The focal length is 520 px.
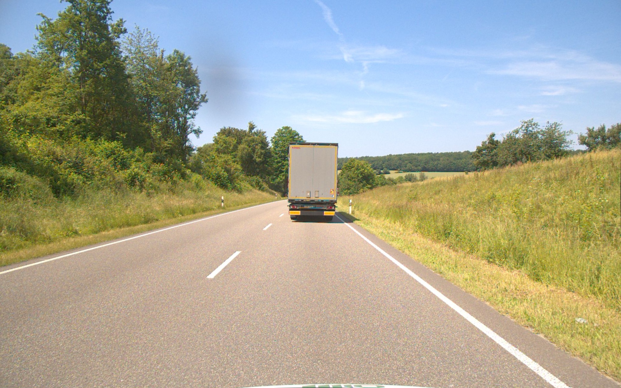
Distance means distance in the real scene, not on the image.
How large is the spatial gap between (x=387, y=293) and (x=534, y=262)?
360 centimetres

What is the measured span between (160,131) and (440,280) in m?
56.4

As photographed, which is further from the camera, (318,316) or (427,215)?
(427,215)

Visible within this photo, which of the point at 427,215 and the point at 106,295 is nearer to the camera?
the point at 106,295

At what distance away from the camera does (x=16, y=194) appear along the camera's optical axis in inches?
795

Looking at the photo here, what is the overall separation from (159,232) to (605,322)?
51.0 ft

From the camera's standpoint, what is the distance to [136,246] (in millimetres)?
14292

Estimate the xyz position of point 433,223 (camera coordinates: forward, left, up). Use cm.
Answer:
(1805, -409, -106)

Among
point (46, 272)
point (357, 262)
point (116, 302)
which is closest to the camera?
point (116, 302)

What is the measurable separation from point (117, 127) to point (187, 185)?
8146 mm

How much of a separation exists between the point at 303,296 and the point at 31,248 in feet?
29.7

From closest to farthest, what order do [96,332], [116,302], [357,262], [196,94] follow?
[96,332] < [116,302] < [357,262] < [196,94]

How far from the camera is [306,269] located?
1030cm

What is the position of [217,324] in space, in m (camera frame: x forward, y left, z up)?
(6.19, 1.16, -1.51)

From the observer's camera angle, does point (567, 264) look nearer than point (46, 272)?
Yes

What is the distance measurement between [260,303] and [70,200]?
776 inches

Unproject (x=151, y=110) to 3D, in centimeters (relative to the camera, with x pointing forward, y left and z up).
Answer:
(6438, 2019, 950)

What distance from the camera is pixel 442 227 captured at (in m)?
17.1

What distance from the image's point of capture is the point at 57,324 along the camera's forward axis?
19.6 ft

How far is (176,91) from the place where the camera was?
6356 centimetres

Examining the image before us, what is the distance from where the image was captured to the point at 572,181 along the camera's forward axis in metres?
18.1

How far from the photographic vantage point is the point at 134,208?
971 inches

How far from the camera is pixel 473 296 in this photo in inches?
309
